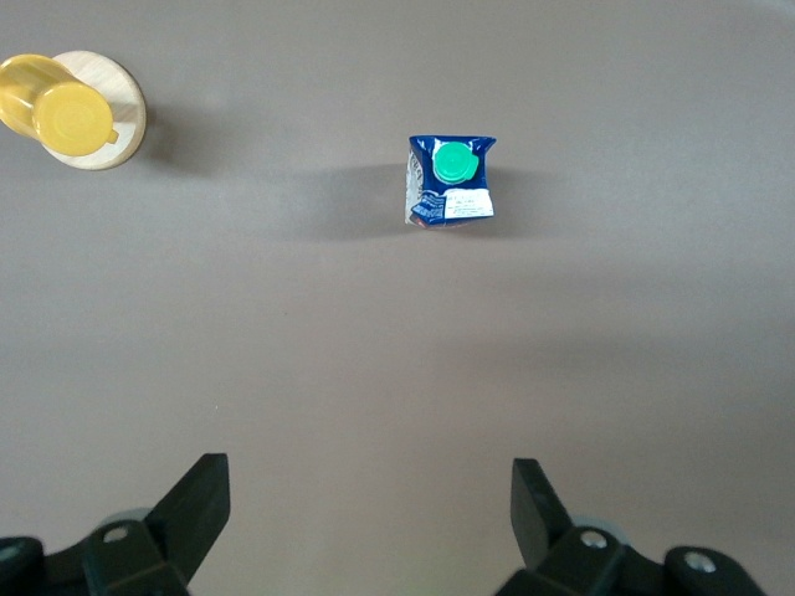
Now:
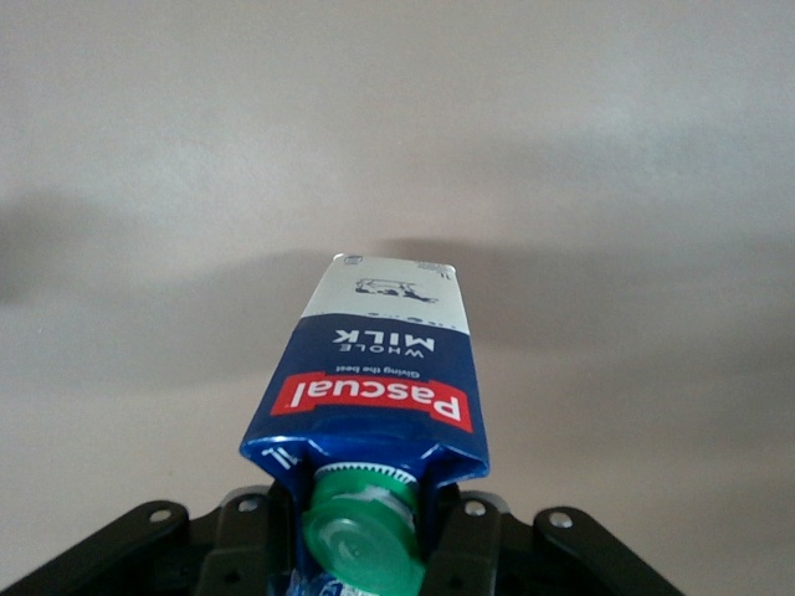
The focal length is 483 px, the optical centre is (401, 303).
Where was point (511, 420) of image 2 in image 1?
[530, 296]
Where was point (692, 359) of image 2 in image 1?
[658, 265]
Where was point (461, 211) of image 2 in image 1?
[511, 144]
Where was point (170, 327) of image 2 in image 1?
[308, 202]
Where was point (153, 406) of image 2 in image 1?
[285, 259]
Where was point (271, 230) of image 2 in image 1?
[387, 143]
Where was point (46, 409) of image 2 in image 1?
[211, 253]
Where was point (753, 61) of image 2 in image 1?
[700, 69]
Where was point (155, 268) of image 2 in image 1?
[307, 161]
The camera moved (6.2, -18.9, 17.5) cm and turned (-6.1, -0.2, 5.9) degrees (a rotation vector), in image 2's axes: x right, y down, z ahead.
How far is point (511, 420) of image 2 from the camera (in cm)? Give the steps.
Same point in image 1: (530, 296)
Lens distortion: small
Corrected for the turn = (530, 296) rotated by (6.1, 0.2, -5.9) degrees = (529, 231)
Parallax in y = 231 - 420 = -189 px
Pixels from centre = 231 - 303 = -72 px
Depth = (focal length × move down - pixels from centre × move ahead) / parallax = (483 × (-18.9) - (-72) × 17.5) / (-189) = (-9128.7 - (-1260)) / (-189) = -7868.7 / (-189) = 41.6 cm
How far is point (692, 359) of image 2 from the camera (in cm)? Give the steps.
Same point in image 1: (658, 265)
Lens distortion: small
Corrected for the turn = (658, 265) rotated by (6.1, 0.2, -5.9) degrees = (657, 186)
Parallax in y = 186 - 359 = -173 px
Pixels from centre = 186 - 303 = -117 px
Depth = (focal length × move down - pixels from centre × move ahead) / parallax = (483 × (-18.9) - (-117) × 17.5) / (-173) = (-9128.7 - (-2047.5)) / (-173) = -7081.2 / (-173) = 40.9 cm
